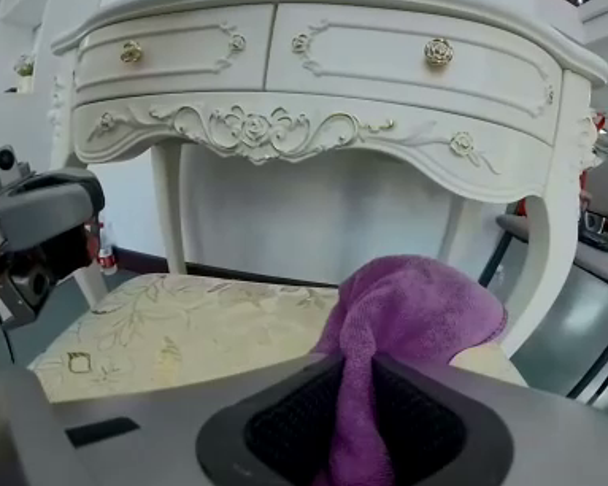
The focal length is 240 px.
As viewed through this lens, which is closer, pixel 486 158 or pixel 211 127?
pixel 486 158

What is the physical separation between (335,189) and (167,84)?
525mm

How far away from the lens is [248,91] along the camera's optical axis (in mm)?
281

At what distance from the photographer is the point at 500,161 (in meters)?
0.213

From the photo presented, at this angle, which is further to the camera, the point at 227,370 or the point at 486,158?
the point at 486,158

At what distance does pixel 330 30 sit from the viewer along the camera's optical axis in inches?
9.08

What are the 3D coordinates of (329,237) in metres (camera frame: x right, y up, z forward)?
(0.082, 0.018, 0.785)

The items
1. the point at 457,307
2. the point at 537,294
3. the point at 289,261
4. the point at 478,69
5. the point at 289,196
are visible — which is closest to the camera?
the point at 457,307

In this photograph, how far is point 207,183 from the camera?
0.796 meters

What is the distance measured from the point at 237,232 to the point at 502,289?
1.021 m

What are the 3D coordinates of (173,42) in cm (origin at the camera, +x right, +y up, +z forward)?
(-19.5, 27.1, 26.6)

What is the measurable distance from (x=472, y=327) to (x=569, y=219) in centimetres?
33.0

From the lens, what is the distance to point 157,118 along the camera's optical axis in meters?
0.304

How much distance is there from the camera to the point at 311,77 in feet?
0.845

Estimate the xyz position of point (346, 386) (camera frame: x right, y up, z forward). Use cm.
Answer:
(1.7, -6.5, 9.9)

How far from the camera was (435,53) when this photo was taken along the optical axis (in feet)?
0.621

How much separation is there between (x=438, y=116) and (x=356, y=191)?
19.09 inches

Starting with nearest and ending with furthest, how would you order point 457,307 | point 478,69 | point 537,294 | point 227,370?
1. point 457,307
2. point 227,370
3. point 478,69
4. point 537,294

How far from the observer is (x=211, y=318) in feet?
0.551

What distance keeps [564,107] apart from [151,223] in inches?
47.36

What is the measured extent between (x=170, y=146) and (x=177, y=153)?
3.3 centimetres

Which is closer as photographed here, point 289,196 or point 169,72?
point 169,72

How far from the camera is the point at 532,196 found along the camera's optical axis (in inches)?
9.75
